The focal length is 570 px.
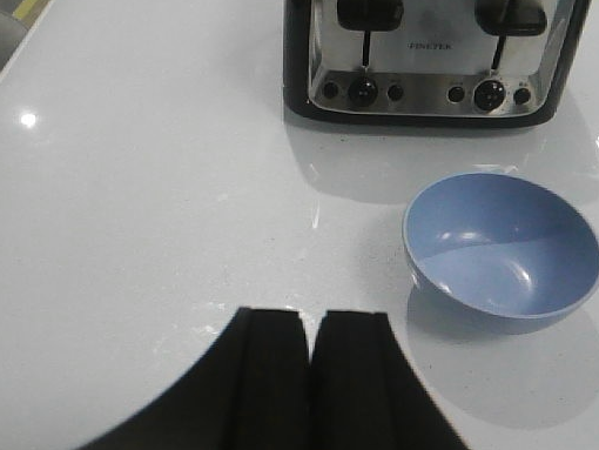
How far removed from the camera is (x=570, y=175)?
520 millimetres

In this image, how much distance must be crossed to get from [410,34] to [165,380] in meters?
0.341

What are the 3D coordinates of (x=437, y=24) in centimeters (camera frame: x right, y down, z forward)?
(11.6, -16.9, 48.4)

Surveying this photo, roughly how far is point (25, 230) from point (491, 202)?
1.233 feet

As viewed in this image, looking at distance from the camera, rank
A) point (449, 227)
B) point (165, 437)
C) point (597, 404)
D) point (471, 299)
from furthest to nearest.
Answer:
point (449, 227) → point (471, 299) → point (597, 404) → point (165, 437)

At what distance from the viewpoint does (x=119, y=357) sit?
1.310 ft

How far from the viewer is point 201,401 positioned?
82 millimetres

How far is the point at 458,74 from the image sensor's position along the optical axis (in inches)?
20.36

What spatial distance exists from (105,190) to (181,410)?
0.462 meters

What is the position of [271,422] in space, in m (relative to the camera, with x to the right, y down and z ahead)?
(-0.004, 0.028, 0.081)

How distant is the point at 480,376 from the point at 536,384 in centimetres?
3.6

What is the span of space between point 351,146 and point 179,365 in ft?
0.873

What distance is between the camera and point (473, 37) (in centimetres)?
49.0

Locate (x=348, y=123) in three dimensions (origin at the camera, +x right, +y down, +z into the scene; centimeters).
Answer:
(4.8, -9.9, 55.9)

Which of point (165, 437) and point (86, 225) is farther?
point (86, 225)

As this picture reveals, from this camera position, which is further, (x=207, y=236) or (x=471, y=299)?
(x=207, y=236)

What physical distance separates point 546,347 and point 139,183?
35.7 cm

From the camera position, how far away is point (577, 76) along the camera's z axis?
62.6cm

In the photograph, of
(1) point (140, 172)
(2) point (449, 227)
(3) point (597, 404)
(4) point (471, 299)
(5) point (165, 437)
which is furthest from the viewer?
(1) point (140, 172)

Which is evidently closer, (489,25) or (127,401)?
(127,401)

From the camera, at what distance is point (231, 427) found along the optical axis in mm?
80

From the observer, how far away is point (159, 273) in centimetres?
44.8

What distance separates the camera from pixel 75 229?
1.576ft
